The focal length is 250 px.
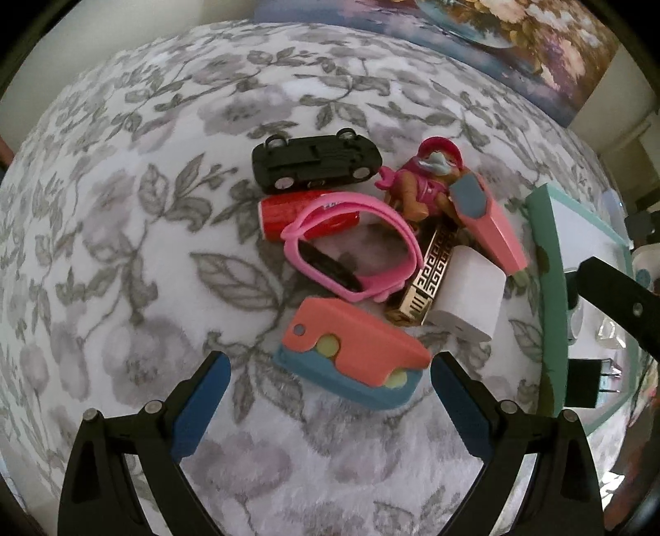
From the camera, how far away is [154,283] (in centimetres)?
12.6

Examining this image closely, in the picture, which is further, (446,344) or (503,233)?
(446,344)

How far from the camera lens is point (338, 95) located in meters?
0.174

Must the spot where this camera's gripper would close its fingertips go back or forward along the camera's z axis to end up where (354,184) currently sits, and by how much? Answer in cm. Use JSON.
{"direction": "forward", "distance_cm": 2.1}

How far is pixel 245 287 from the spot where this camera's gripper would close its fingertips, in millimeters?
55

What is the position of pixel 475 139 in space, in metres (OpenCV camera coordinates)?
(0.140, -0.138, 0.184)

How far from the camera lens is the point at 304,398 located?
0.123 metres

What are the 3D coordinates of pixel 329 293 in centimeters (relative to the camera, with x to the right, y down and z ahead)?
(0.0, 0.6, 13.7)

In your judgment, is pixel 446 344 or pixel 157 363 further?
pixel 446 344

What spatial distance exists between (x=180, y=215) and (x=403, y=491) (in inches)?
8.86

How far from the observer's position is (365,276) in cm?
14.1

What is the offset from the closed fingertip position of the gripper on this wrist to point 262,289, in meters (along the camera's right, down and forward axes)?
(-0.036, -0.031, 0.003)

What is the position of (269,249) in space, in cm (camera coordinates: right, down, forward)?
(-3.4, -1.9, 13.9)

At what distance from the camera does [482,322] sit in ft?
0.382

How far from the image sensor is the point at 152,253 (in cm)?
13.0

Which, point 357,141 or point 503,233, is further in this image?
point 357,141

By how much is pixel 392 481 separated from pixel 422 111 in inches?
11.41

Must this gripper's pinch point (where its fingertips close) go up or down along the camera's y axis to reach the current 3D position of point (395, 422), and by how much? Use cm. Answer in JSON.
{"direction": "down", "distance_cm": 4.4}

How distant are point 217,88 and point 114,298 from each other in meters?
0.199

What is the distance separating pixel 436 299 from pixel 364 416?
74 mm

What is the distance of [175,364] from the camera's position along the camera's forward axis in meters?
0.118

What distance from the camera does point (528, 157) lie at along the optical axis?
196mm

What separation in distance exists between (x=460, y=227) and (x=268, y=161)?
116 mm

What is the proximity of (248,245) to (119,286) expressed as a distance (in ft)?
0.306

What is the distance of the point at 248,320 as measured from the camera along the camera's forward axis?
129mm
